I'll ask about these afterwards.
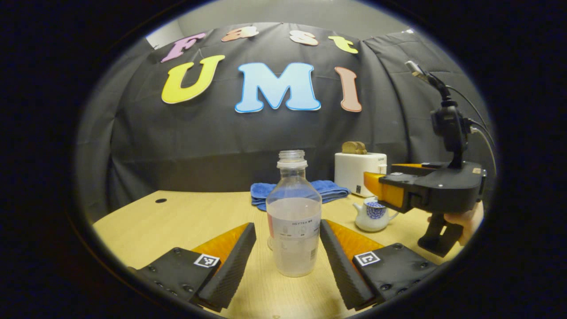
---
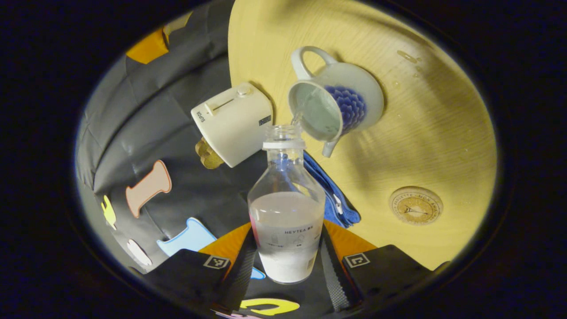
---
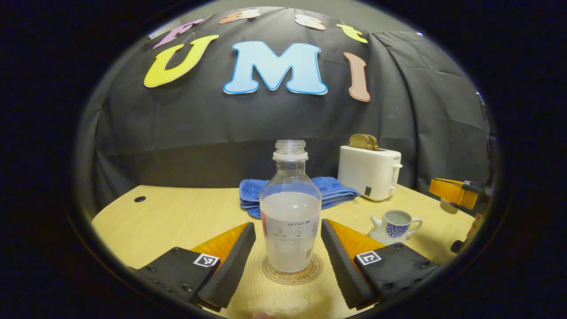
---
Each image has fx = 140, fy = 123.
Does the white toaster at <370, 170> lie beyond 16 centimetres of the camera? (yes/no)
yes
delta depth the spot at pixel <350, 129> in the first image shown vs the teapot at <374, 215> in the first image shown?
I'd say 36.6 centimetres.
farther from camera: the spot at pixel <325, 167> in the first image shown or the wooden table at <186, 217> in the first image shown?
Farther: the spot at pixel <325, 167> in the first image shown
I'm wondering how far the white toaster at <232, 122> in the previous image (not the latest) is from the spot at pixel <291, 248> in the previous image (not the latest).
That's roughly 23.3 centimetres.
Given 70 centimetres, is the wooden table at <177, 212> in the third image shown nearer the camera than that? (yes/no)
yes
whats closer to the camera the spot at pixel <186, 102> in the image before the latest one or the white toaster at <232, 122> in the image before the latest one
Going with the white toaster at <232, 122> in the image before the latest one.
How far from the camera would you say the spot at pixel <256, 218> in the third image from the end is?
Approximately 37.3 centimetres.
